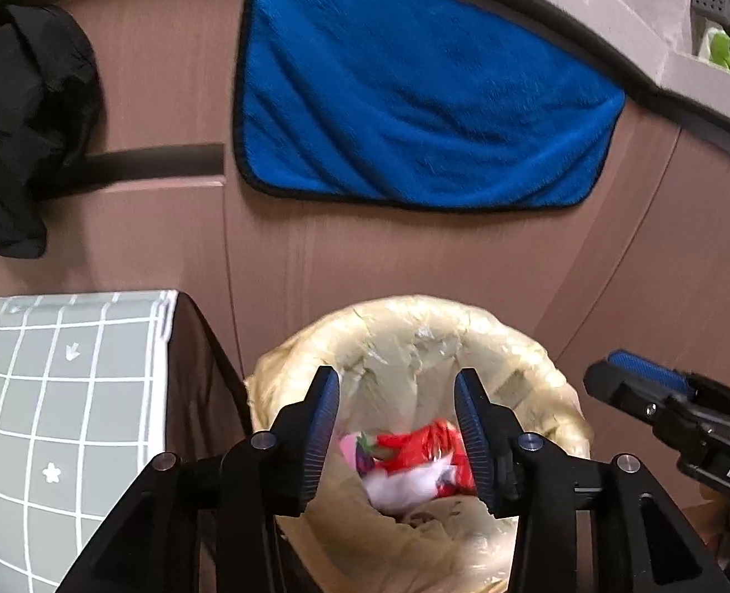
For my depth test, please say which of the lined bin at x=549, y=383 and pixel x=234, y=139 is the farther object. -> The lined bin at x=549, y=383.
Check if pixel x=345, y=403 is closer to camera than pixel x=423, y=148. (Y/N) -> N.
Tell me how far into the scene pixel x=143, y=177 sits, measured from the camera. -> 20.6 cm.
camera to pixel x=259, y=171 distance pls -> 21.4 cm.
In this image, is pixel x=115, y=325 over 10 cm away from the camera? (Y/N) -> Y.
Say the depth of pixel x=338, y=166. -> 22.9 cm.
